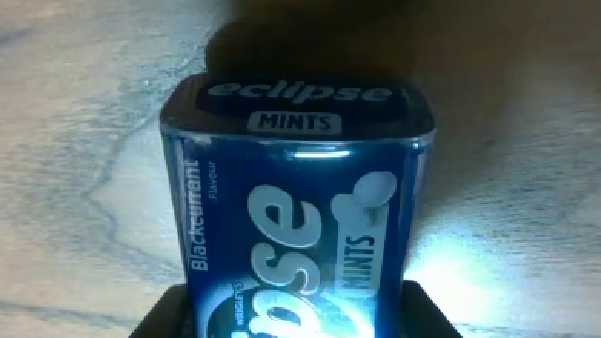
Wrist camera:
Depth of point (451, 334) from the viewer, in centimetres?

About 7.2 centimetres from the camera.

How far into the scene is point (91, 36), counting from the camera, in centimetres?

Somewhere near 8.8 centimetres.

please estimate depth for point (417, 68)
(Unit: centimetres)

The camera is 8.3 centimetres from point (417, 68).

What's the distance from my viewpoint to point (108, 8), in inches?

That's 3.3 inches.

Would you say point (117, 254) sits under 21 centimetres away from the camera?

Yes.

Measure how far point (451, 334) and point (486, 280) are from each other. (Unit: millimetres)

About 36 millimetres.

